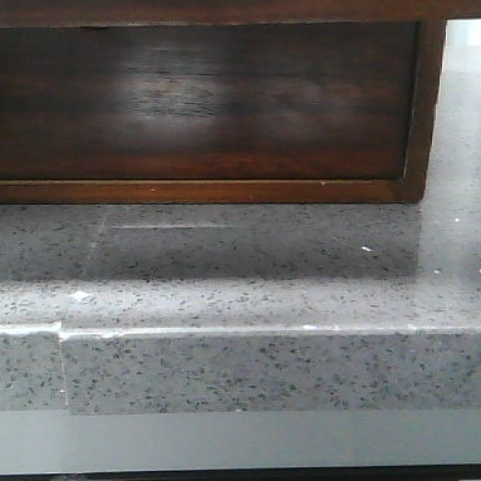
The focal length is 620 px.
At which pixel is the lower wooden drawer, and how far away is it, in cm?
(237, 101), 32.7 cm
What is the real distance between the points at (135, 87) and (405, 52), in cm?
14.1
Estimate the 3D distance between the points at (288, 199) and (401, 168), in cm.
6.4
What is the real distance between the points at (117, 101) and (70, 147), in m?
0.037
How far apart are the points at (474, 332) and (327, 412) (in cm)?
7.8
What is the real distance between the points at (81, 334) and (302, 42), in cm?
18.1
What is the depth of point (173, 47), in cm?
31.6
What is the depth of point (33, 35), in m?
0.314
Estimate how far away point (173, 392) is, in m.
0.247
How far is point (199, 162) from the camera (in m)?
0.340
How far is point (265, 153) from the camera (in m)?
0.337
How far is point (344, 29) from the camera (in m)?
0.313
